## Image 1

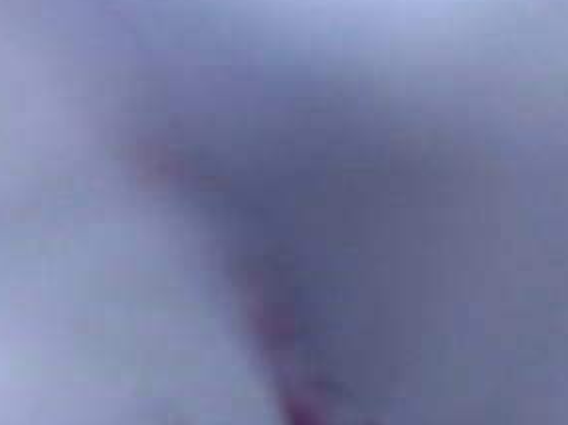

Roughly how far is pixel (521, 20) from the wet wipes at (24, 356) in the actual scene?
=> 6.7 cm
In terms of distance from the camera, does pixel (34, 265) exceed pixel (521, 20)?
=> Yep.
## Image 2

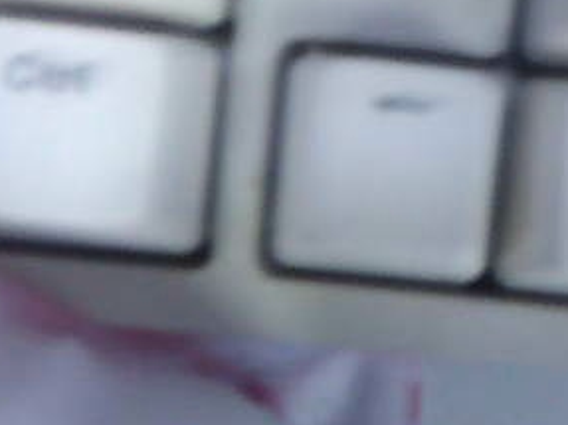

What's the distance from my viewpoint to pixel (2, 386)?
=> It's about 8.3 cm away.
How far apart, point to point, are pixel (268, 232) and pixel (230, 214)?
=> approx 0.4 cm
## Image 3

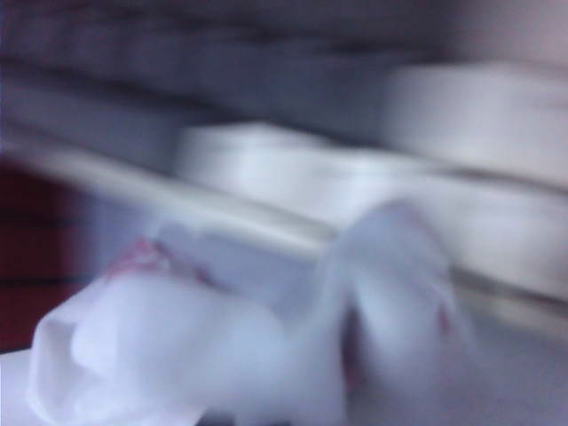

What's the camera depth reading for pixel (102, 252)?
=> About 14.1 cm from the camera.
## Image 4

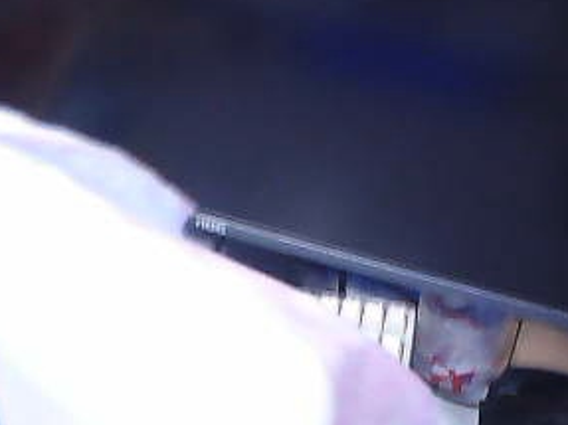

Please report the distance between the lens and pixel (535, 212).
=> Its depth is about 54.9 cm.
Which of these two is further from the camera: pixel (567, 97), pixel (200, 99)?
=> My answer is pixel (200, 99).
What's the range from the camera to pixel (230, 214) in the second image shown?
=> Estimated at 8.1 cm.
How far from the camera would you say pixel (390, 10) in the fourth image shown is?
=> Depth: 49.8 cm.
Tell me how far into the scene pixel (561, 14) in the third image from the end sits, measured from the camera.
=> Roughly 7.1 cm.
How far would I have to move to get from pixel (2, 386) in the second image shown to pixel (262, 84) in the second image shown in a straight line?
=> Straight line: 3.5 cm.
